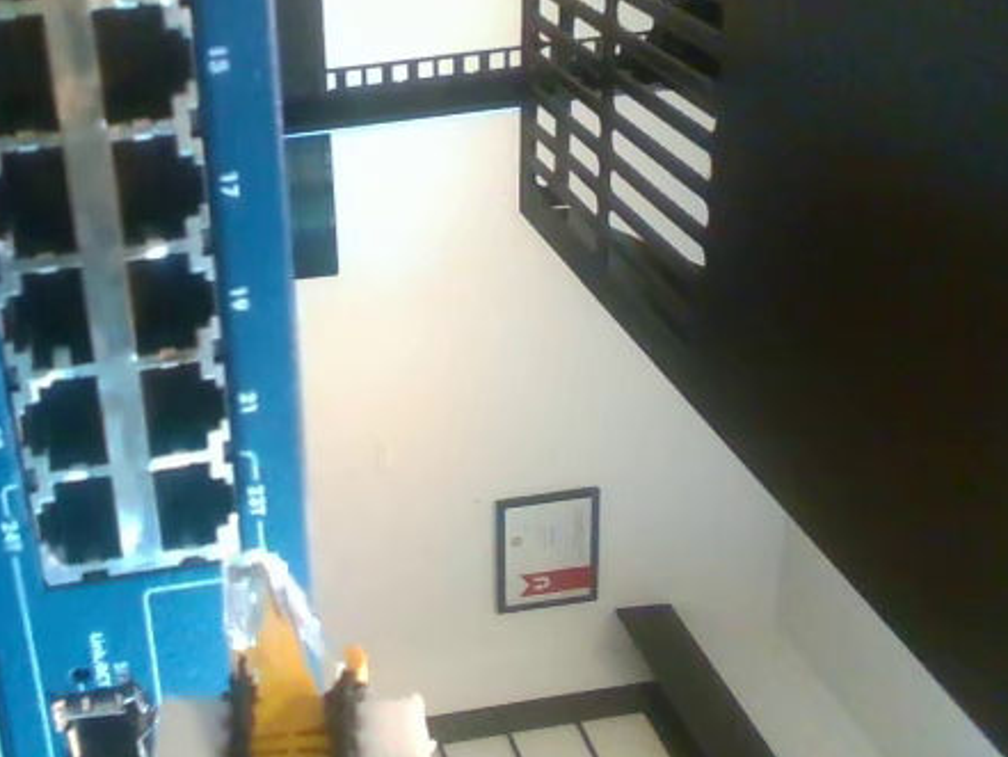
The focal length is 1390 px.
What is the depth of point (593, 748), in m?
3.815
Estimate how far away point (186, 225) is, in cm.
16.1
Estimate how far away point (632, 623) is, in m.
4.171
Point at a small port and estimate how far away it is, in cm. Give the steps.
Position in the image: (142, 53)
Endpoints: (138, 7), (153, 118)
Size in pixels = √((153 − 138)² + (118 − 7)²) = 112 px
Real size ≈ 1.2 cm
Depth = focal length × real size ÷ size in pixels = 1390 × 1.2 ÷ 112 = 14.9 cm
